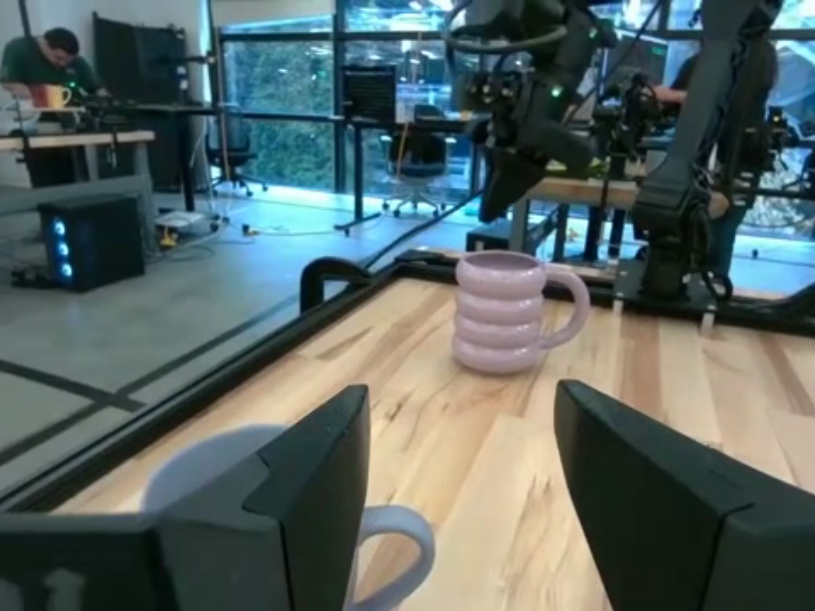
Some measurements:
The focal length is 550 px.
**how far from the grey-blue mug at pixel (207,459) are the gripper tips right now**
0.179 meters

